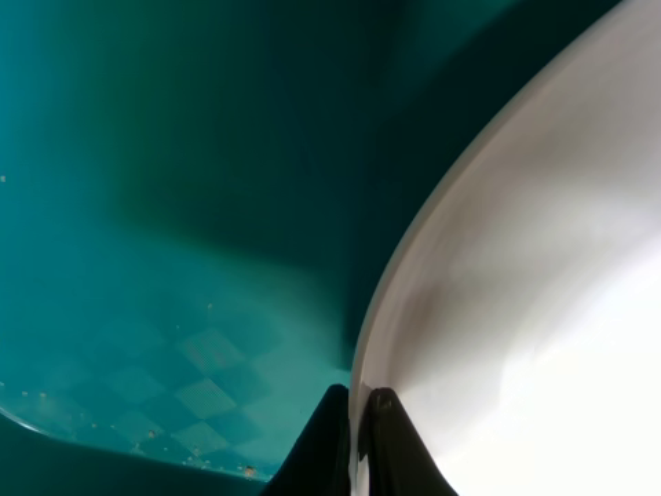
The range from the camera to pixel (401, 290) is 8.3 cm.
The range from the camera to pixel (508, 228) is 7.7 cm.
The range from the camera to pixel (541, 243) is 7.9 cm.
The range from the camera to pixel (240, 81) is 7.5 cm.
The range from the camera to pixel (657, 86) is 6.3 cm.
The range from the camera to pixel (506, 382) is 9.7 cm.
